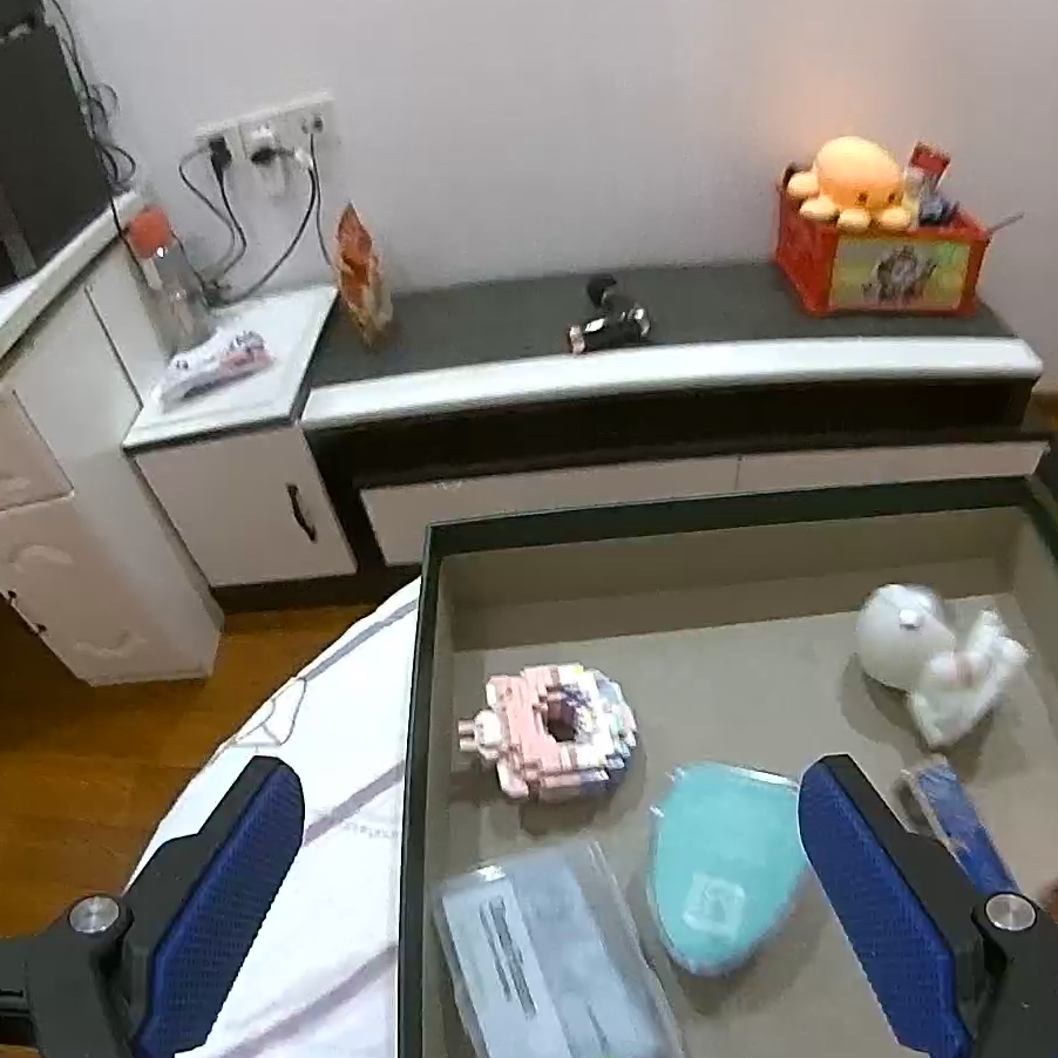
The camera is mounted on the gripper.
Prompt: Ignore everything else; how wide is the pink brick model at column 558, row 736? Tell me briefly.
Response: I'd put it at 65mm.

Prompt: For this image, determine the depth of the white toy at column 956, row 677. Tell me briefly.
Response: Estimated at 237mm.

